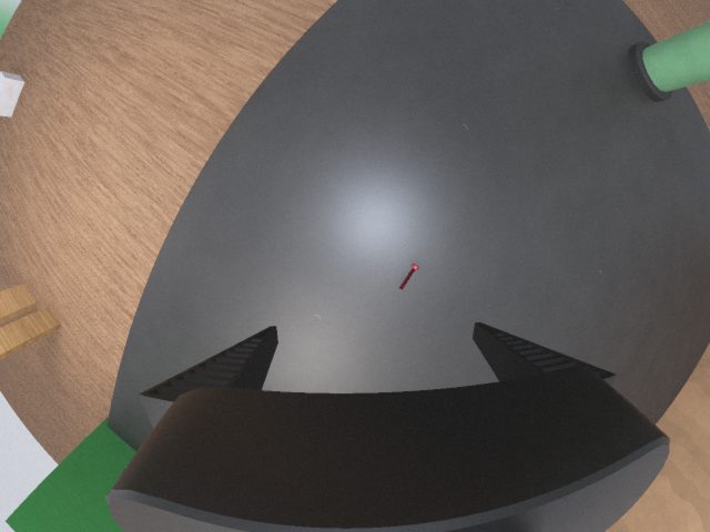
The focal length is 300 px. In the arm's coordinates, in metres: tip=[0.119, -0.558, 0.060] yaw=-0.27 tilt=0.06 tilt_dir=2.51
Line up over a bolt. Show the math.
Bolt: pixel (408, 276)
Where the gripper would land: (373, 274)
Offset right in the picture ≈ 0.033 m
Offset up in the picture ≈ 0.000 m
Picture right, in the arm's axes = (cos(yaw), sin(yaw)) = (cos(-0.27), sin(-0.27)) = (0.964, -0.267)
Picture up, in the arm's axes = (-sin(yaw), cos(yaw)) = (0.267, 0.964)
Move = offset right × picture right + offset up × picture up = 0.033 × (0.964, -0.267) + 0.000 × (0.267, 0.964) = (0.032, -0.009) m
Target = tip + move = (0.119, -0.558) + (0.032, -0.009) = (0.151, -0.567) m
Distance to move = √(0.032² + (-0.009)²) = 0.033 m
Lined up before moving (within 0.02 m)? 0.033 ≥ 0.02, so no
